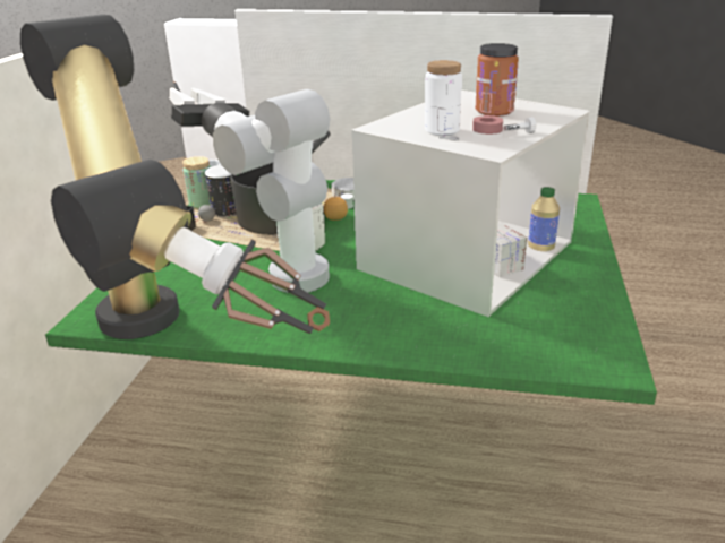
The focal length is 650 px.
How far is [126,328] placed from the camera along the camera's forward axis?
1.14 metres

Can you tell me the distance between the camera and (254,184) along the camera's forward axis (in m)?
1.62

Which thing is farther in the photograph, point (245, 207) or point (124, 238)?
point (245, 207)

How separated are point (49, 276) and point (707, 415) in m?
1.81

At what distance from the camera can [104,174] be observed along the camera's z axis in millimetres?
778

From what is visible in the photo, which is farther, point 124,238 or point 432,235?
point 432,235

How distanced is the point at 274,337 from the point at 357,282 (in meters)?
0.23

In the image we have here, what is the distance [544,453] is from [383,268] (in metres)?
0.78

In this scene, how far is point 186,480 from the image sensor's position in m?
1.69

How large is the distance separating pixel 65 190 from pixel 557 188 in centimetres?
100.2

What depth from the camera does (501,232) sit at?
1297 millimetres

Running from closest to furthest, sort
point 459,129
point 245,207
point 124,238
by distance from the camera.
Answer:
point 124,238, point 459,129, point 245,207

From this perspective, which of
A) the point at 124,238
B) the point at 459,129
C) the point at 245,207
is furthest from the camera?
the point at 245,207

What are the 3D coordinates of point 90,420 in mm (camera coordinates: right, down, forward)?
(-758, 415, 1848)

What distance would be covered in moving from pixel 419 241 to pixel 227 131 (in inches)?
15.55

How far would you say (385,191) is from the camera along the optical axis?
47.88 inches

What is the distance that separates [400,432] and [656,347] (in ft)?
3.08

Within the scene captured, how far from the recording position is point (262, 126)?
1130 millimetres

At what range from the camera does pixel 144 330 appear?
114.6cm

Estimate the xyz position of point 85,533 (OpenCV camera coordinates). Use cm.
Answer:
(-64.8, 61.5, 155.4)

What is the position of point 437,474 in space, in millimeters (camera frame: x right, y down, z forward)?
(195, 524, 1668)

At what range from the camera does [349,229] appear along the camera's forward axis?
1.52 m

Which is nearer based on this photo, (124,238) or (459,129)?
(124,238)
